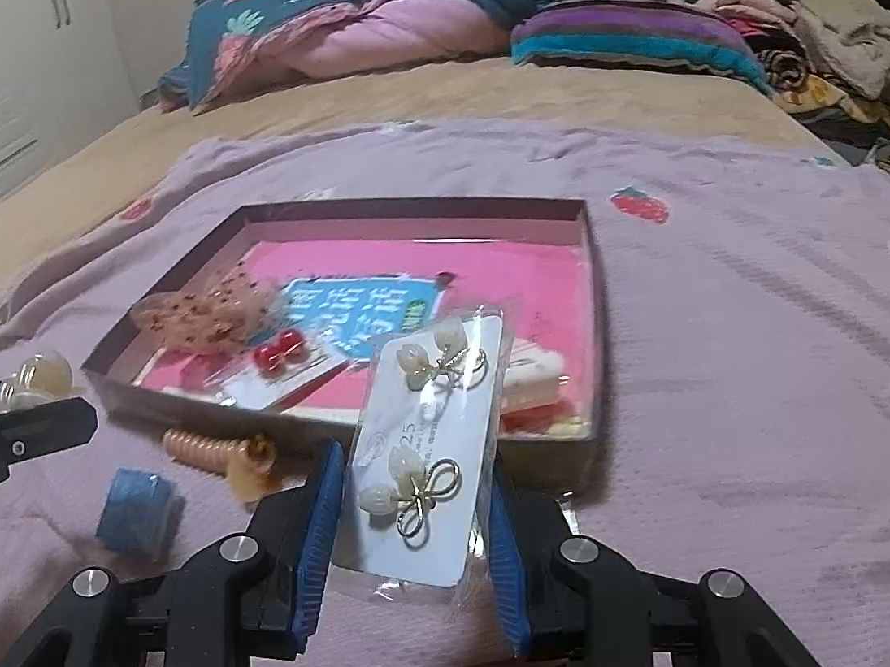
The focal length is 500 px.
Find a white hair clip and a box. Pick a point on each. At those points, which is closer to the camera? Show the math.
White hair clip: pixel (450, 335), depth ≈ 12.5 cm
Box: pixel (518, 253), depth ≈ 36.6 cm
Compare the depths: 12.5 < 36.6
Answer: white hair clip
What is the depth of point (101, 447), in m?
0.27
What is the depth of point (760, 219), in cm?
35.2
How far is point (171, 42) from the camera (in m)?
2.14
